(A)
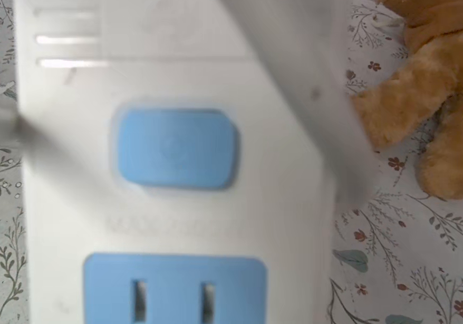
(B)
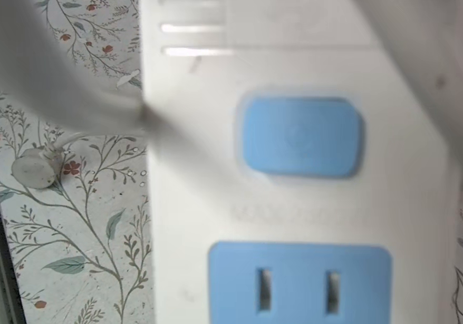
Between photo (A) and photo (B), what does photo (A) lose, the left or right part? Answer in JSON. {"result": "left"}
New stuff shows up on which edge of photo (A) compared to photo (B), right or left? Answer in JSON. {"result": "right"}
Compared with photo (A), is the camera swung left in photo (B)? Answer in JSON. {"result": "yes"}
